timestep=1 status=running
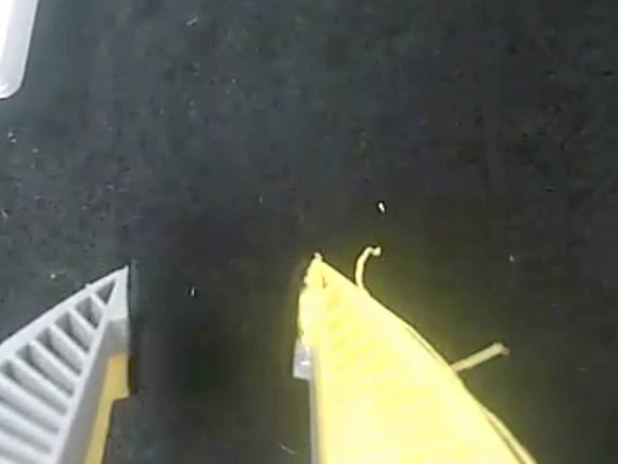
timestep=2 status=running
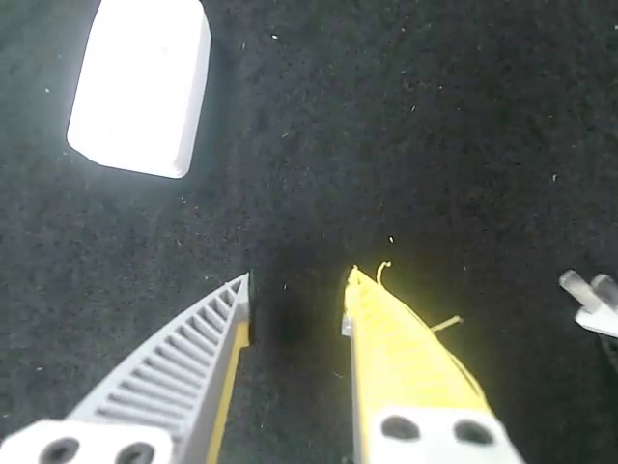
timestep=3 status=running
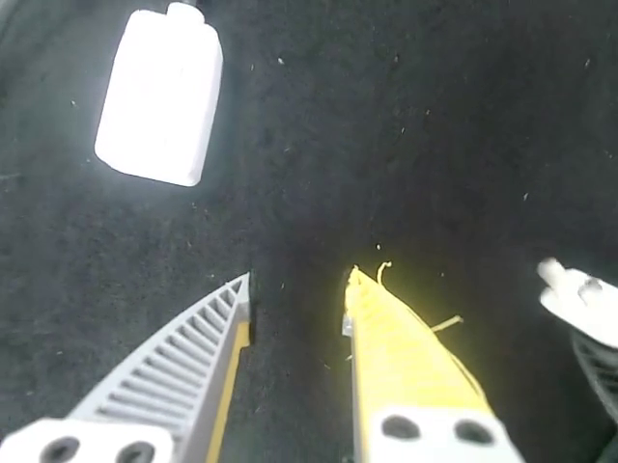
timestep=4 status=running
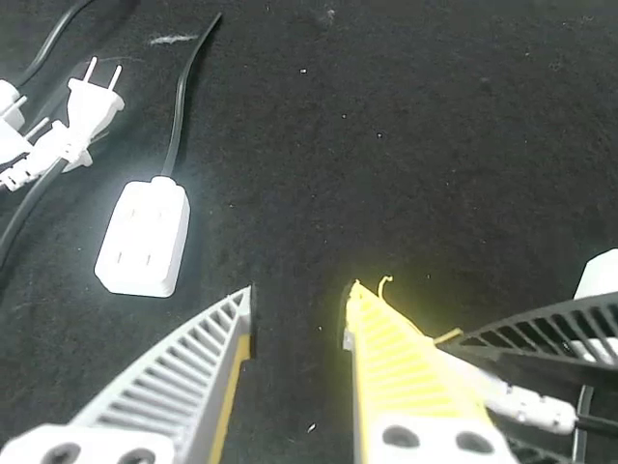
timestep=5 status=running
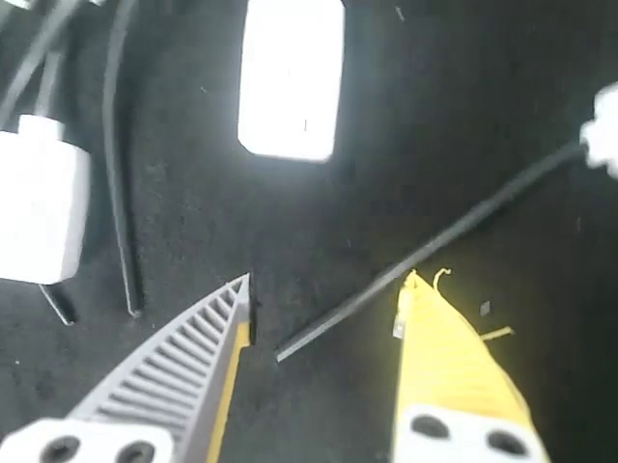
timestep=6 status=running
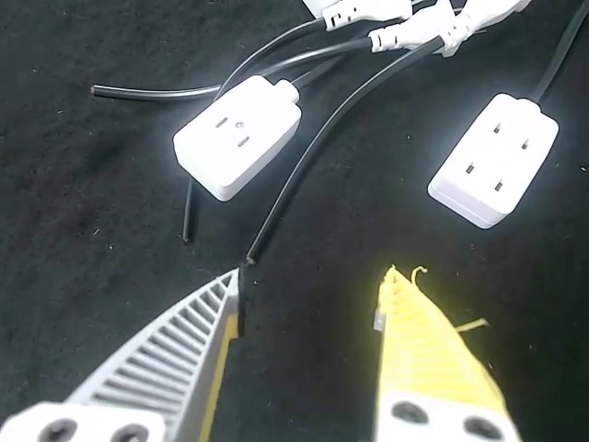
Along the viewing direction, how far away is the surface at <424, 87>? roughly 188 mm
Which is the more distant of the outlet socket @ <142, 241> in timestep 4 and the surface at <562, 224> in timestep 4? the surface at <562, 224> in timestep 4
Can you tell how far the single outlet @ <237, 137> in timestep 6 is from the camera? roughly 164 mm
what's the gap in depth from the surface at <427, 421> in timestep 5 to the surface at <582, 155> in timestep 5 roughly 74 mm
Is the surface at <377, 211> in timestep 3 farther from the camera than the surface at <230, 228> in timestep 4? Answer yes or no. no
